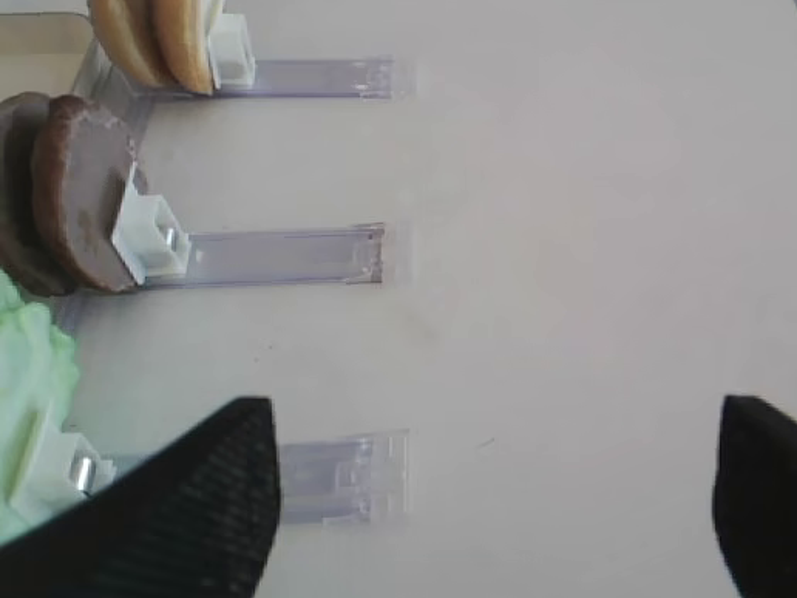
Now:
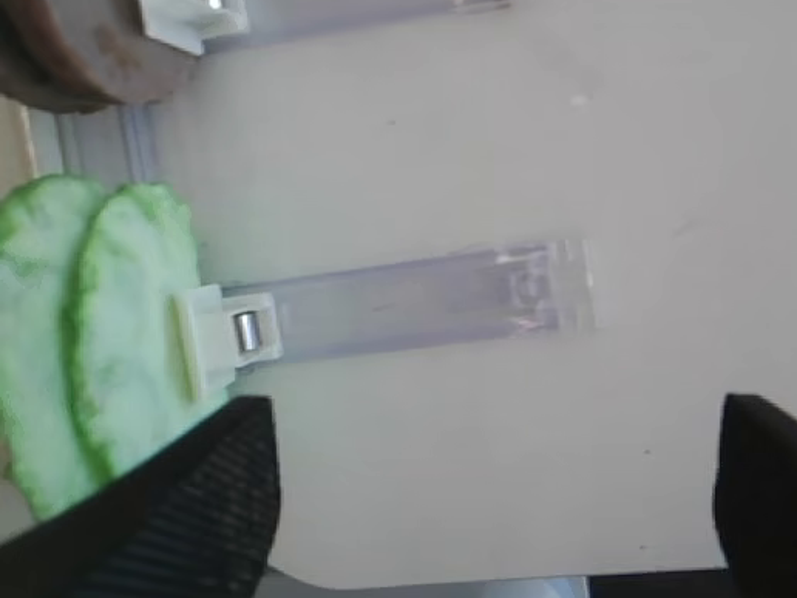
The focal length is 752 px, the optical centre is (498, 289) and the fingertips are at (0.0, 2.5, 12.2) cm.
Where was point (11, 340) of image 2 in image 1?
out of view
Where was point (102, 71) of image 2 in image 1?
[73, 233]
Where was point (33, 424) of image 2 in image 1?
out of view
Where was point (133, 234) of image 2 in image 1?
[36, 333]
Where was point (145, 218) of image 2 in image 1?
[48, 335]
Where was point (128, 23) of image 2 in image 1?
[102, 226]
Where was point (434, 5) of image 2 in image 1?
[329, 277]
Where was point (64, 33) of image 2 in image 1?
[62, 195]
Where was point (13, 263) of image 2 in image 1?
out of view
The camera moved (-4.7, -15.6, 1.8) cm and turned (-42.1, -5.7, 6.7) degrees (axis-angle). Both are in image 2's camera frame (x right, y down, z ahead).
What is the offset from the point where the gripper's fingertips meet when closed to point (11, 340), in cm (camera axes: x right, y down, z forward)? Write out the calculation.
Match in image 1: out of view, so can't triangulate
Depth ≈ 18.3 cm
Right of the camera ≈ -11.7 cm
Down from the camera ≈ 1.2 cm
Offset = (right, down, depth) - fingertips = (-11.7, 1.2, 18.3) - (0.0, 2.5, 12.2) = (-11.7, -1.3, 6.1) cm
Between the fingers? no
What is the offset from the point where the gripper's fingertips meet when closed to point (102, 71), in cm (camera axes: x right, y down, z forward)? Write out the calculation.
Match in image 1: (73, 233)
Lens distortion: small
Without the rotation = (73, 233) rotated by (42.1, 5.7, -6.7) degrees = (-15, -389)
Disparity in y = -389 - 71 = -460 px
Pixels from centre = -389 - 289 = -678 px
Depth = (focal length * move down - pixels from centre * move ahead) / disparity = (752 * (-15.6) - (-678) * 1.8) / (-460) = (-11731.2 - (-1220.4)) / (-460) = -10510.8 / (-460) = 22.8 cm
Right of the camera ≈ -11.9 cm
Down from the camera ≈ -6.5 cm
Offset = (right, down, depth) - fingertips = (-11.9, -6.5, 22.8) - (0.0, 2.5, 12.2) = (-11.9, -9.0, 10.6) cm
Between the fingers? no
